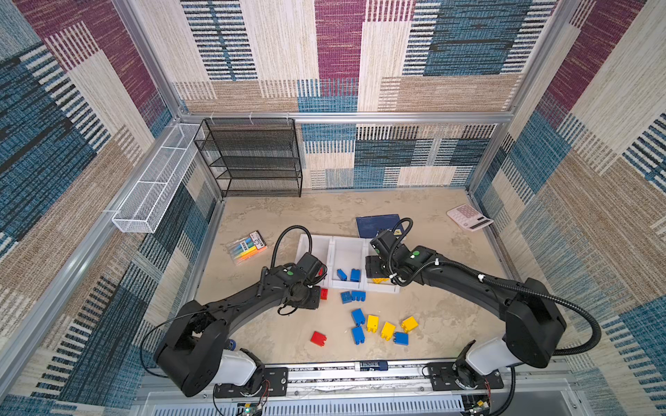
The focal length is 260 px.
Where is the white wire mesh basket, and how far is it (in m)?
(141, 208), 0.718 m
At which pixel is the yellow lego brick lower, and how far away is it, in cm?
(389, 329), 81.1 cm
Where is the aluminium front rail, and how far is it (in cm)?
(402, 383), 74.8 cm
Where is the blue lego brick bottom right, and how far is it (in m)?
(402, 338), 0.817 m
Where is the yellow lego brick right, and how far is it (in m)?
(410, 324), 0.828 m
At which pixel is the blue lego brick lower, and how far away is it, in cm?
(359, 337), 80.6 cm
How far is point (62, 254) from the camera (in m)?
0.548
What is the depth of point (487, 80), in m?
0.884
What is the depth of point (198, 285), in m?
0.964
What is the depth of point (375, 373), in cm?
76.9
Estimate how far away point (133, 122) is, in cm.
74.5
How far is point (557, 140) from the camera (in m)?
0.774
